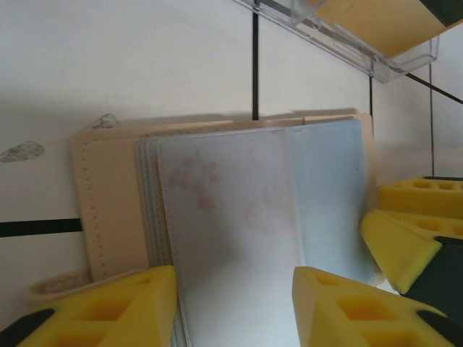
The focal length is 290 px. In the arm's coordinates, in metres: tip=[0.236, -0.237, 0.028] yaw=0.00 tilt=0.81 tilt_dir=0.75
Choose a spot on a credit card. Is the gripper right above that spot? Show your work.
Credit card: at (218, 210)
Spot straight below the gripper: (212, 271)
Error right in the image ≈ 0.002 m
Error up in the image ≈ 0.022 m
Image right, in the arm's axes = (cos(yaw), sin(yaw)) = (cos(0.00), sin(0.00)) = (1.000, 0.000)
Image up, in the arm's axes = (-sin(yaw), cos(yaw)) = (0.000, 1.000)
Move = error right * image right + error up * image up = 0.002 * (1.000, 0.000) + 0.022 * (0.000, 1.000) = (0.002, 0.022) m
Goal = tip + move = (0.236, -0.237) + (0.002, 0.022) = (0.238, -0.215) m
Length of the move = sqrt(0.002^2 + 0.022^2) = 0.022 m
Lined up (within 0.02 m)? 0.022 >= 0.02, so no
